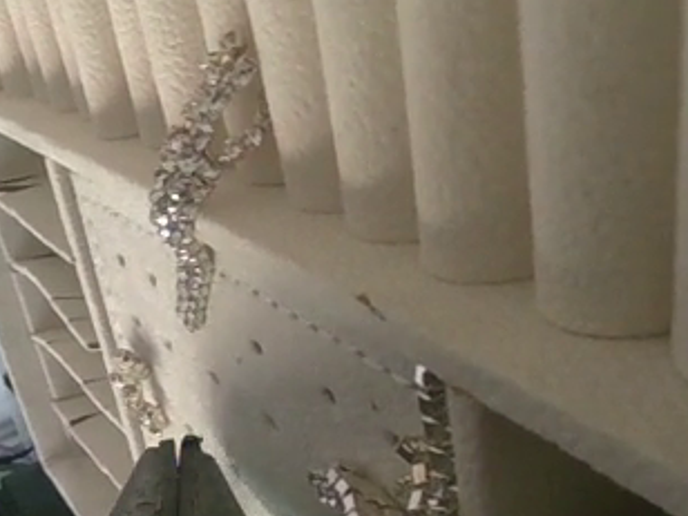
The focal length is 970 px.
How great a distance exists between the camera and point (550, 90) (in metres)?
0.07

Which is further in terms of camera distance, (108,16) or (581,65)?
(108,16)

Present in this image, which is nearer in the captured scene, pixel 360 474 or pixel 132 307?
pixel 360 474

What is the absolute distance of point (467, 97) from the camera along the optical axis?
0.08 m

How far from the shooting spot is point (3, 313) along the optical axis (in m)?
0.23

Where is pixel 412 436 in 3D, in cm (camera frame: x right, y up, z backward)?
(0.6, -1.8, -9.7)

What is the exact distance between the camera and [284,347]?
0.381 ft

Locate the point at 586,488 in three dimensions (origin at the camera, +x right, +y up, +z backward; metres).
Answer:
(0.020, -0.020, -0.084)

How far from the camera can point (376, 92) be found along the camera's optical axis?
93 mm

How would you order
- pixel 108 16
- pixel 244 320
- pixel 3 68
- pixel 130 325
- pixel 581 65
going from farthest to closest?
1. pixel 3 68
2. pixel 130 325
3. pixel 108 16
4. pixel 244 320
5. pixel 581 65

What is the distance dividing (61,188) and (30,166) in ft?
0.20

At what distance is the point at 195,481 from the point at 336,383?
0.089 ft

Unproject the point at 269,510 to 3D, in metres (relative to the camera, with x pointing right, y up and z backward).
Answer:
(-0.011, -0.037, -0.140)

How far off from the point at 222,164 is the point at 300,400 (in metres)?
0.03

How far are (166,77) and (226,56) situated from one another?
0.02 metres

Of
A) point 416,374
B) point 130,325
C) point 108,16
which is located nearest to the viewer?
point 416,374

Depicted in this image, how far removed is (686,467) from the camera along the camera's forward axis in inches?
2.51

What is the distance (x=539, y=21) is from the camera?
0.07 meters

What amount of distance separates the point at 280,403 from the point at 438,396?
0.134 ft

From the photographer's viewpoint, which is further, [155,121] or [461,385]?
[155,121]

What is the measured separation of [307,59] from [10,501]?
523mm

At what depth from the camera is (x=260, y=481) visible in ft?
0.46

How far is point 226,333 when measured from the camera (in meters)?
0.13
